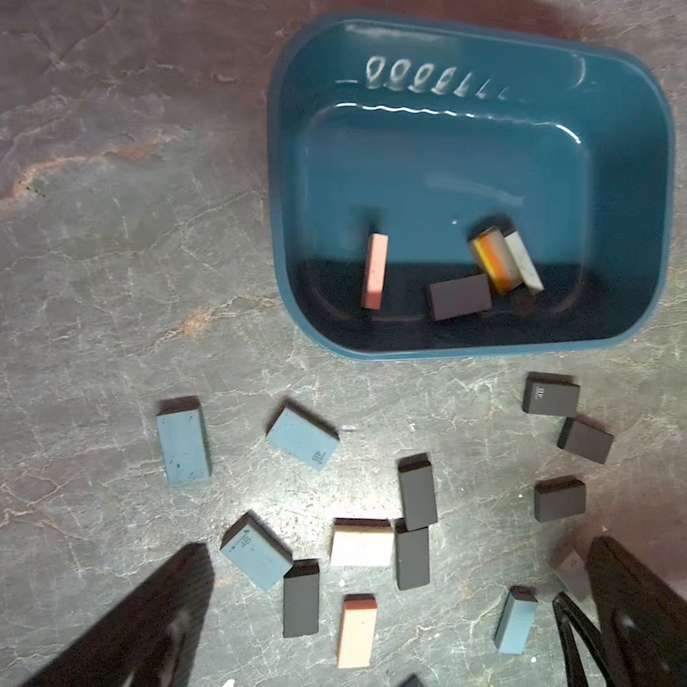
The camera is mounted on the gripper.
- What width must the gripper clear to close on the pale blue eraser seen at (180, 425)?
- My estimate is 0.025 metres.
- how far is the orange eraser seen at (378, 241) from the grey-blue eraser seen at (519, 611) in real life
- I get 0.304 metres.
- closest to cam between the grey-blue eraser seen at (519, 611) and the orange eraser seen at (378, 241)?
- I'd say the orange eraser.
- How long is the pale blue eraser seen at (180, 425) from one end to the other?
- About 0.043 metres, I think.
